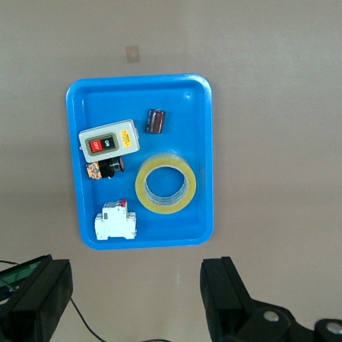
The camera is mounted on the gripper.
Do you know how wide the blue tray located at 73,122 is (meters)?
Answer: ~0.264 meters.
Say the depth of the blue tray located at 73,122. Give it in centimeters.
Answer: ~53.6 centimeters.
